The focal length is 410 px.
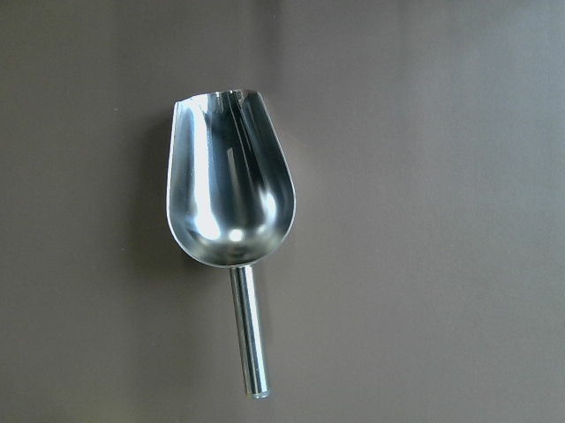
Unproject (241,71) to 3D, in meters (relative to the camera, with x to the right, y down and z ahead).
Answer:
(-0.035, -0.117, 0.343)

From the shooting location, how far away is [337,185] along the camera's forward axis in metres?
0.344

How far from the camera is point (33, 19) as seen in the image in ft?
1.129

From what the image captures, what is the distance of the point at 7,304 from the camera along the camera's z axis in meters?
0.348

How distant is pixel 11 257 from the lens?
34.8 centimetres

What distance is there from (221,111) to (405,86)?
15.5 cm

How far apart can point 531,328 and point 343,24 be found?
30.1 centimetres

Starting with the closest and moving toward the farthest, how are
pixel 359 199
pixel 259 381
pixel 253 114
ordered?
pixel 259 381
pixel 253 114
pixel 359 199

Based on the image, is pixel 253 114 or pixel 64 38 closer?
pixel 253 114

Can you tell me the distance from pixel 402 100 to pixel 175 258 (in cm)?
23.3

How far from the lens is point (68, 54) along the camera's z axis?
1.130 ft

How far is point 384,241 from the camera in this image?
0.345 metres

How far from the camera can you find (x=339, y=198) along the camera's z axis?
0.344 meters

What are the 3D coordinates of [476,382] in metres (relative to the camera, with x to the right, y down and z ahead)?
(0.163, 0.146, 0.346)

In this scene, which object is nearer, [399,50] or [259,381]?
[259,381]

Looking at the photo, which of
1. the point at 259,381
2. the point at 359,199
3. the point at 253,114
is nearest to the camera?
the point at 259,381

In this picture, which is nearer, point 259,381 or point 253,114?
point 259,381

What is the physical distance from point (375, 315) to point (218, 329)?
0.134 metres

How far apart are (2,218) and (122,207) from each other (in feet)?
0.340

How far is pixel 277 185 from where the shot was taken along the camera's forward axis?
0.313m

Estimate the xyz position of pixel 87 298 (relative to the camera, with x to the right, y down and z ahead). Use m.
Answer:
(-0.167, 0.075, 0.348)

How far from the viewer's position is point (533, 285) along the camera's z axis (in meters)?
0.344

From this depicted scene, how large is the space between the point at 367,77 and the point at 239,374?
0.901ft
